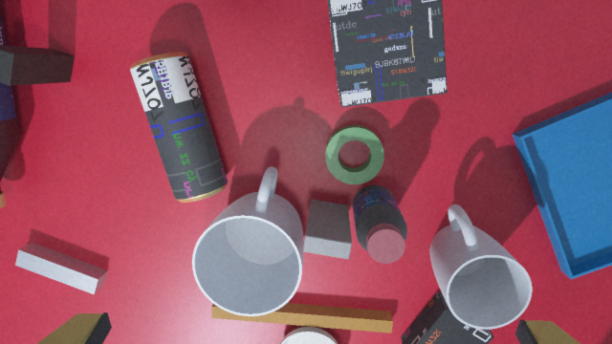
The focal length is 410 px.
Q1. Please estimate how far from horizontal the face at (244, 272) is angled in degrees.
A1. 84°.

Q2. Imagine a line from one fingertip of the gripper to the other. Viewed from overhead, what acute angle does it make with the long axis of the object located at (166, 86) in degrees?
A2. 75°.

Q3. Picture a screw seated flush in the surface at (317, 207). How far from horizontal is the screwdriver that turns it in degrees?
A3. 0°.

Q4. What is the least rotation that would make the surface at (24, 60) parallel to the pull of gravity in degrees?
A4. 0°.

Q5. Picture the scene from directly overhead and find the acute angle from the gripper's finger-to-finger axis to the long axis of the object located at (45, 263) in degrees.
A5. 21°.

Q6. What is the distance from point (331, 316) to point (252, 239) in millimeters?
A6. 119 mm.

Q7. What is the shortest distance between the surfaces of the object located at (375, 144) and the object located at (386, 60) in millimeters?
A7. 35 mm.

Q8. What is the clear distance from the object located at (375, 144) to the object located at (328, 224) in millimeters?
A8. 28 mm.

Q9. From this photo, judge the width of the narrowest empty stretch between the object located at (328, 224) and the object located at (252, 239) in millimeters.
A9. 5 mm.

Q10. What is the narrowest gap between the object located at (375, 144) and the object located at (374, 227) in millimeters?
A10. 10 mm.

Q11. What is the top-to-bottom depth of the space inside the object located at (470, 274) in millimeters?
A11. 81 mm.

